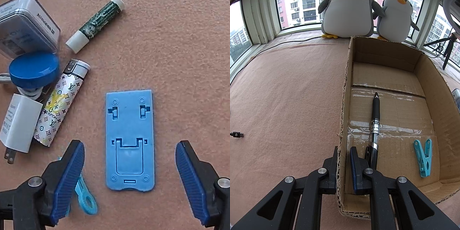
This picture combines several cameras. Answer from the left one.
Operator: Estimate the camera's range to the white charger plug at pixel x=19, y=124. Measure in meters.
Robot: 0.144 meters
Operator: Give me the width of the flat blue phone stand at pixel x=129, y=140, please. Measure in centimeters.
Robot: 3.7 centimeters
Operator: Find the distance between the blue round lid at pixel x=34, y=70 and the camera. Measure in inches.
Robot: 6.3 inches
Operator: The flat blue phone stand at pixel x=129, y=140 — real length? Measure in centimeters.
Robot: 7.7 centimeters
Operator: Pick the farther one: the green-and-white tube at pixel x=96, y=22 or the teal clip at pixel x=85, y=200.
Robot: The green-and-white tube
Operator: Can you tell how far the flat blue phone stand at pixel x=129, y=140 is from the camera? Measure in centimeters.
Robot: 14.4 centimeters
